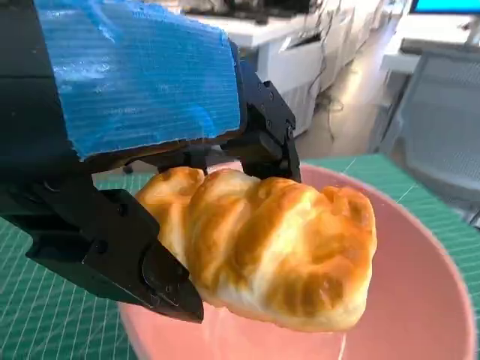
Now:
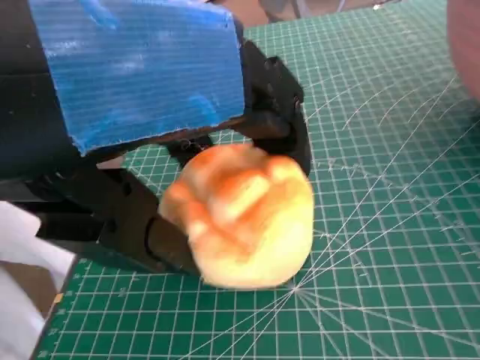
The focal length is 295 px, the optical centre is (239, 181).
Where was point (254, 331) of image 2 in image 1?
out of view
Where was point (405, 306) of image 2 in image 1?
out of view
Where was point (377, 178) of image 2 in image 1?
out of view
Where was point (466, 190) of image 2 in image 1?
out of view
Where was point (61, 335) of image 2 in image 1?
out of view
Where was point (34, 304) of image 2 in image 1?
out of view
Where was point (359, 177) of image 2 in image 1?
out of view
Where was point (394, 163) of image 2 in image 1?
out of view
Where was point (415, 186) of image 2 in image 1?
out of view
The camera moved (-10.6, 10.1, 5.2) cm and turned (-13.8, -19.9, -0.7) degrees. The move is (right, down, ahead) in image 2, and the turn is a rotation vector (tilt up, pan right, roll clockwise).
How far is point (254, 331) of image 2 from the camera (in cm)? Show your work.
In image 1: out of view, so can't triangulate
Depth by eye ≈ 13.1 cm
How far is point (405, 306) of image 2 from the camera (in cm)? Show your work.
In image 1: out of view, so can't triangulate
Depth by eye ≈ 12.7 cm
